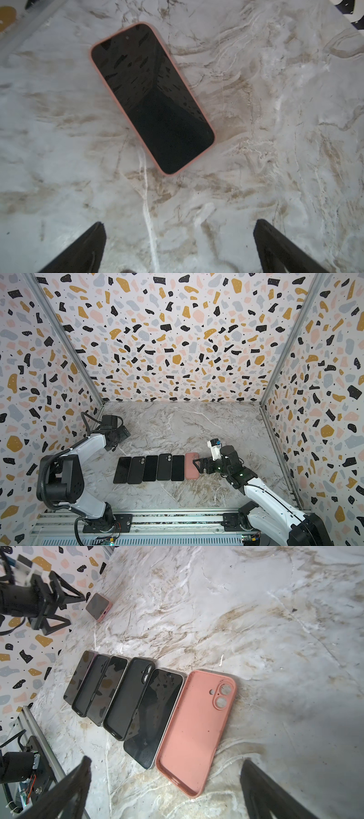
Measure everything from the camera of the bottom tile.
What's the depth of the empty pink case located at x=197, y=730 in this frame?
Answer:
219 millimetres
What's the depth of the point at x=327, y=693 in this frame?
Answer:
175 millimetres
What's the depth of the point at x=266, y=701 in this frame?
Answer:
196 millimetres
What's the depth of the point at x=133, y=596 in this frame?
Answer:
424 millimetres
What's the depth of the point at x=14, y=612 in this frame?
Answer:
272 millimetres
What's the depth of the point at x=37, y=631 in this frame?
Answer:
530 millimetres
